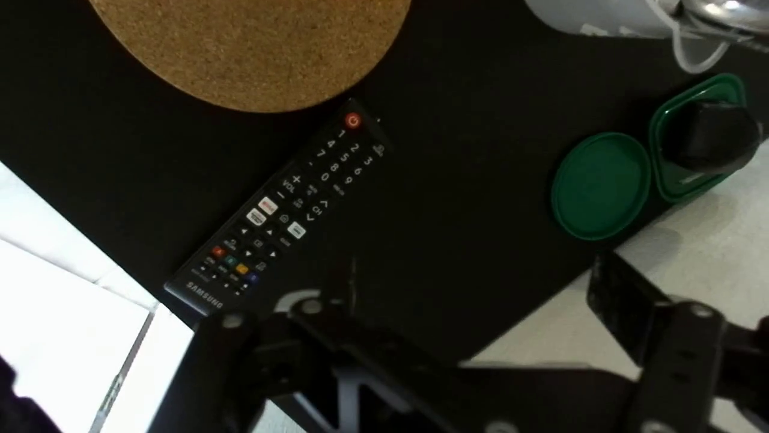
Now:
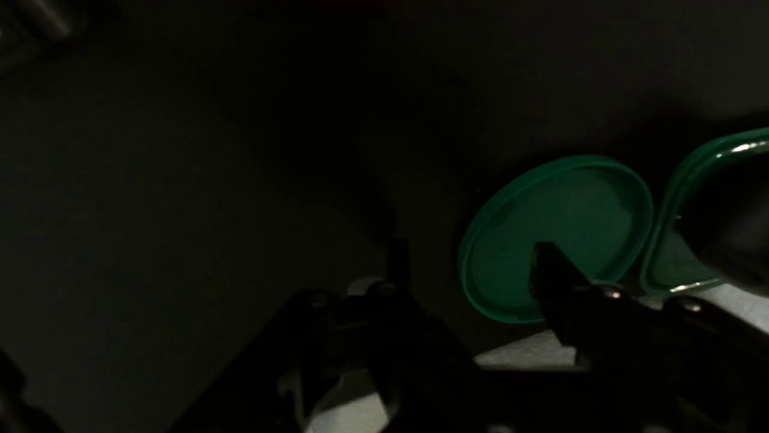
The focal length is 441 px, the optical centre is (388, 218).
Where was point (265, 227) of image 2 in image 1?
[460, 214]
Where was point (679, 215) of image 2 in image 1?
[661, 148]
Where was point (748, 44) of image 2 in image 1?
[653, 60]
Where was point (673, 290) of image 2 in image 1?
[685, 196]
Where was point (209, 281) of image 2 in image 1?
[439, 252]
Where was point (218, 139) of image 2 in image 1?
[436, 177]
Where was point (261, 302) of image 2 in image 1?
[463, 259]
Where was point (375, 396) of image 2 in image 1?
[535, 313]
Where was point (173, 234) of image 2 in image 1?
[422, 229]
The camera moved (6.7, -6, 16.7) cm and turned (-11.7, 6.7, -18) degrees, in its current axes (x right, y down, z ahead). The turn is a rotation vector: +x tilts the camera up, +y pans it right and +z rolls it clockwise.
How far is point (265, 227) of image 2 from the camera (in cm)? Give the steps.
Match in image 1: (460, 214)
Lens distortion: small
Without the rotation = (460, 214) rotated by (11.7, -6.7, 18) degrees = (421, 139)
Parallax in x = 421 - 265 = 156 px
Pixels from centre = 421 - 388 = 33 px
Depth = (focal length * move right - pixels from centre * move ahead) / parallax = (441 * 6.7 - 33 * 16.7) / 156 = (2954.7 - 551.1) / 156 = 2403.6 / 156 = 15.4 cm
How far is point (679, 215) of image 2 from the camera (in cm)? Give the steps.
Match in image 1: (661, 148)
Lens distortion: small
Without the rotation = (661, 148) rotated by (11.7, -6.7, 18) degrees = (624, 140)
Parallax in y = 140 - 215 = -75 px
Pixels from centre = 140 - 218 = -78 px
Depth = (focal length * move down - pixels from centre * move ahead) / parallax = (441 * (-6) - (-78) * 16.7) / (-75) = (-2646 - (-1302.6)) / (-75) = -1343.4 / (-75) = 17.9 cm
